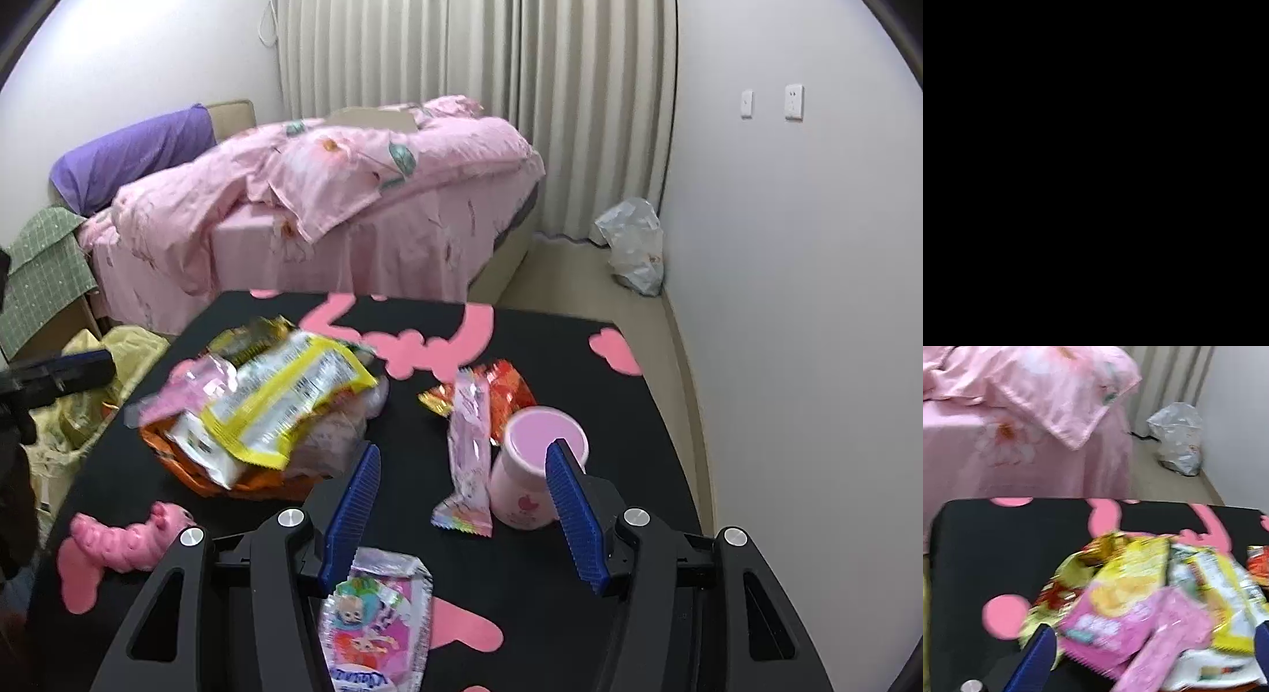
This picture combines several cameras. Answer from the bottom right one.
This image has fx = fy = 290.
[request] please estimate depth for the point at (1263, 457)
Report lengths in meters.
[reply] about 1.15 m
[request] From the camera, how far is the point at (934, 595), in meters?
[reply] about 0.22 m
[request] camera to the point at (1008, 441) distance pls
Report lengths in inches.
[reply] about 16 in
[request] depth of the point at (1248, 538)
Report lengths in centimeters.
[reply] about 40 cm
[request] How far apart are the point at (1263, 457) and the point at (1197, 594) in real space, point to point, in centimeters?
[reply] about 121 cm
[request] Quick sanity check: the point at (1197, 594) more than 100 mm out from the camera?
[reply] yes
